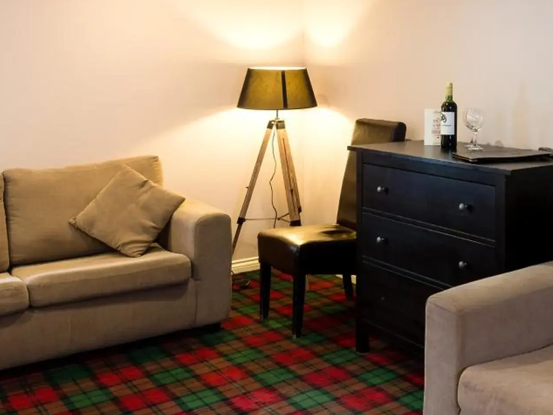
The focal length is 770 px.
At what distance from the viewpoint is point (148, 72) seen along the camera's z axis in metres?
5.10

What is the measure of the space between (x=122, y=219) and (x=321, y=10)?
2.08 meters

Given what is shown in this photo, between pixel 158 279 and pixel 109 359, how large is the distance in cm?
49

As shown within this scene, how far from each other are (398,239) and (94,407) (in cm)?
159

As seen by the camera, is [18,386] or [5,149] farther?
[5,149]

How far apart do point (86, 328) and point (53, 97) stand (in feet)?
4.96

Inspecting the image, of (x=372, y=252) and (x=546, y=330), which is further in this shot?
(x=372, y=252)

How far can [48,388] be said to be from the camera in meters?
3.80

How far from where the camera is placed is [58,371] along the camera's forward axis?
4009mm

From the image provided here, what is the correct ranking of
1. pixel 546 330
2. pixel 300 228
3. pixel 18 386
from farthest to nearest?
pixel 300 228 → pixel 18 386 → pixel 546 330

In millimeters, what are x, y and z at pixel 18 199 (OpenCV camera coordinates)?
(-1334, -27, 4349)

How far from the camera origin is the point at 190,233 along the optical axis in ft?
14.0

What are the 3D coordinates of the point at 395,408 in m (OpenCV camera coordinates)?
(0.53, 0.89, 3.34)

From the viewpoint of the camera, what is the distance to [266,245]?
450 cm

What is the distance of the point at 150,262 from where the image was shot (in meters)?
4.14

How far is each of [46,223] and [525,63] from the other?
2.63 meters

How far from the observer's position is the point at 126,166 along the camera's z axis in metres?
4.64

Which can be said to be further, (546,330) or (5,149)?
(5,149)

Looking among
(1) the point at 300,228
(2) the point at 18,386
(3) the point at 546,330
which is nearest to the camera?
(3) the point at 546,330

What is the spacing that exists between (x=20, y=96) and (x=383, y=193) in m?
2.23

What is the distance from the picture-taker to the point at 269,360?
399 centimetres

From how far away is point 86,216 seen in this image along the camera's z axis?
4.36 meters

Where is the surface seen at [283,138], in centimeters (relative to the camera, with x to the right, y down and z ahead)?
(6, -46, 533)
